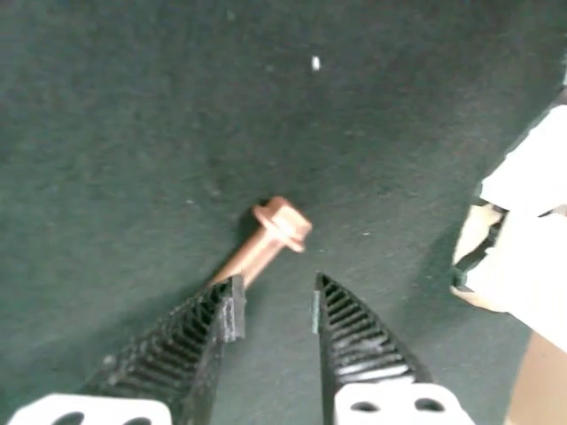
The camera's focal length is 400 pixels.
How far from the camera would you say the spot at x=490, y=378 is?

29.9 centimeters

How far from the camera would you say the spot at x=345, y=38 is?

12.7 centimeters

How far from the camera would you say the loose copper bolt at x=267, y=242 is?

13.6 centimeters

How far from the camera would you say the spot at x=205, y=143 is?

12.3 centimeters

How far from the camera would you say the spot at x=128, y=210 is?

12.2 centimeters

